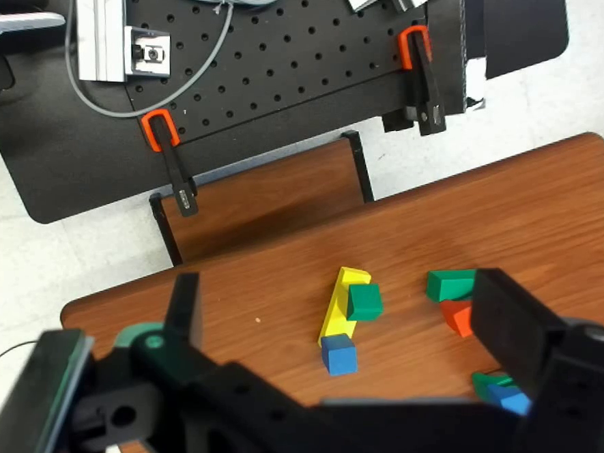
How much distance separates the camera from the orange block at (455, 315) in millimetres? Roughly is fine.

527 mm

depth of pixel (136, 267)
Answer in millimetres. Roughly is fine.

1300 mm

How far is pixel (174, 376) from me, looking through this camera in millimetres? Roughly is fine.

97 mm

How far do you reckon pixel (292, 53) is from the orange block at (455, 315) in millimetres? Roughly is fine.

314 mm

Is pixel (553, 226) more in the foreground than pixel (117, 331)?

no

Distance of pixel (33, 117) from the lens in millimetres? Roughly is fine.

489 mm

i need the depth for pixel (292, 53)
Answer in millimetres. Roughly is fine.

512 mm

